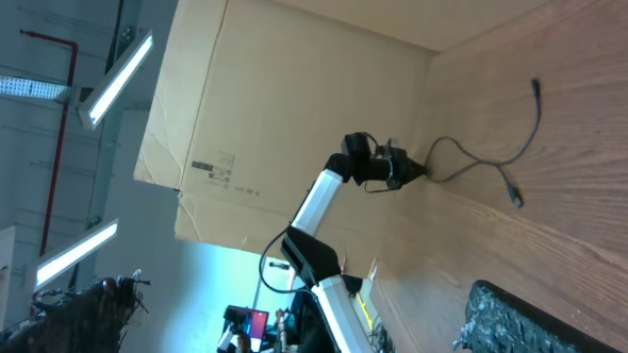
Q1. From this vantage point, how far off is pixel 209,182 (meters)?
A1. 1.012 meters

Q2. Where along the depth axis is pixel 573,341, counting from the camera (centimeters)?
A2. 6.4 centimeters

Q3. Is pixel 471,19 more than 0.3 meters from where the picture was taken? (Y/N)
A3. Y

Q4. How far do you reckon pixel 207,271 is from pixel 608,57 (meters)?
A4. 3.443 meters

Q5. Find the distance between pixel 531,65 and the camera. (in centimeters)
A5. 61.2 centimeters

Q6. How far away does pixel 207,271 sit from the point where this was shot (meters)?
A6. 3.391 meters

